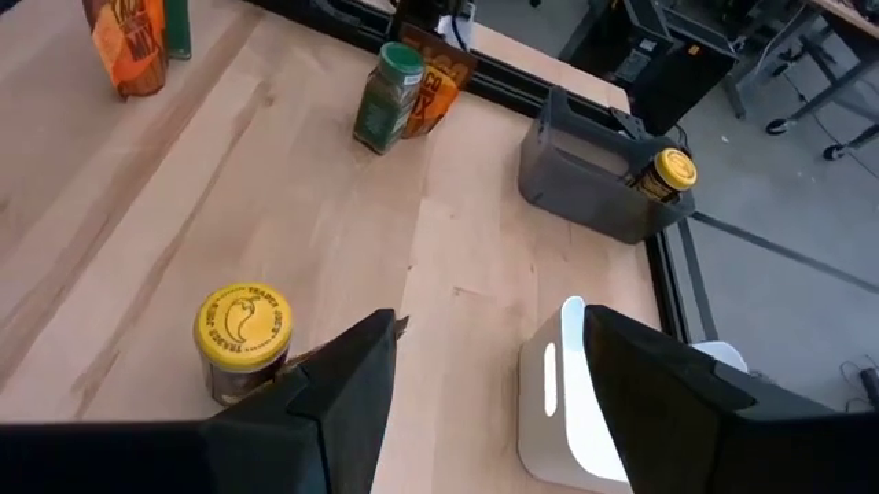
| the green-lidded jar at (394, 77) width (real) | 5 cm |
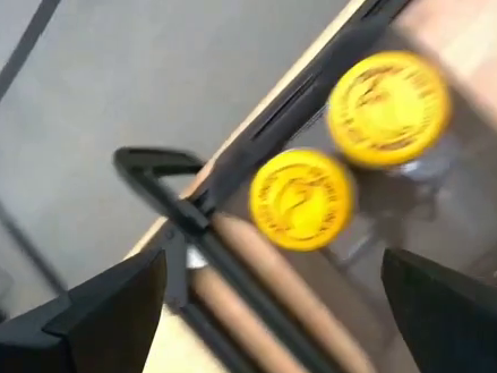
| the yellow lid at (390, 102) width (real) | 5 cm |
